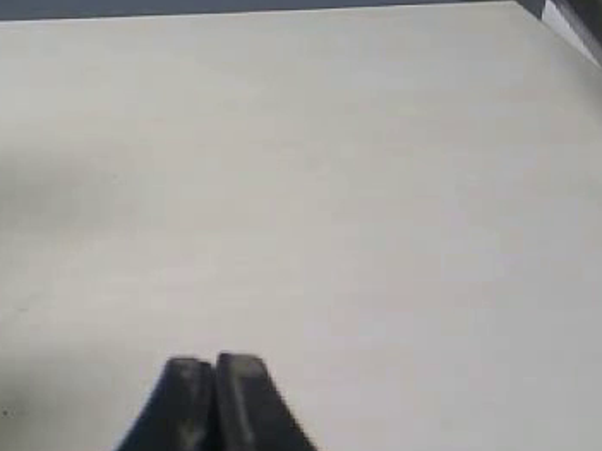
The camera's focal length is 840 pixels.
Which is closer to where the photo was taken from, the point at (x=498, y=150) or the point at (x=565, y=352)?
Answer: The point at (x=565, y=352).
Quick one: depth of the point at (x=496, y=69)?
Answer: 614 millimetres.
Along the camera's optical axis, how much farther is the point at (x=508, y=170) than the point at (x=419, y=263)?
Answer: 75 millimetres.
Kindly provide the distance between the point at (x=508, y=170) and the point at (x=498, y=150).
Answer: 22 millimetres.
